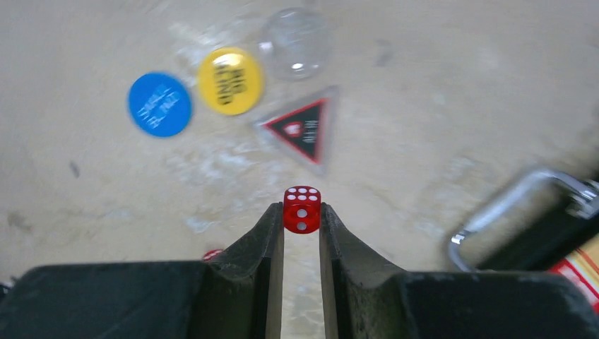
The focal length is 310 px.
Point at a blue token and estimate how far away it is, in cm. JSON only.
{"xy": [159, 95], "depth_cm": 23.7}
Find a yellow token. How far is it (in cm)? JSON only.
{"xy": [229, 74], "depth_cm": 23.2}
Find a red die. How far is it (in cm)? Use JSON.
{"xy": [302, 195], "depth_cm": 14.3}
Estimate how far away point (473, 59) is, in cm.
23.0
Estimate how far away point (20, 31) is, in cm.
23.2
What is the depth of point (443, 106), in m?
0.239
